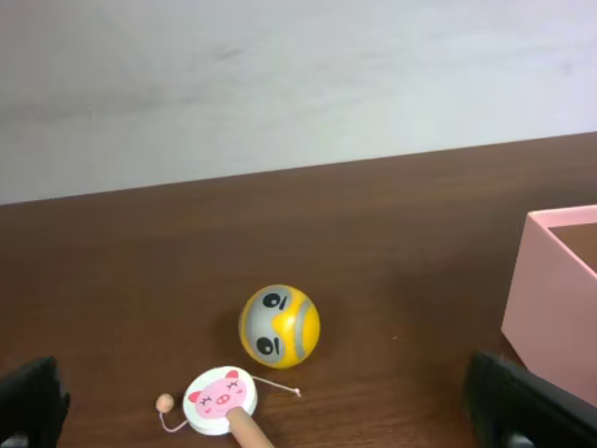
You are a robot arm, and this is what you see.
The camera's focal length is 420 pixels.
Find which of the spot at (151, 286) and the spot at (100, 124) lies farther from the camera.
The spot at (100, 124)

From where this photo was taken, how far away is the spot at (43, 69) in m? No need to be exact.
Roughly 0.54 metres

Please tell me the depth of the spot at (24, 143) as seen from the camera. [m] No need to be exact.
Roughly 0.59 metres

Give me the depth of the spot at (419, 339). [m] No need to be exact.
Roughly 0.32 metres

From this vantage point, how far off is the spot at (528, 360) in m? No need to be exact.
Roughly 0.29 metres

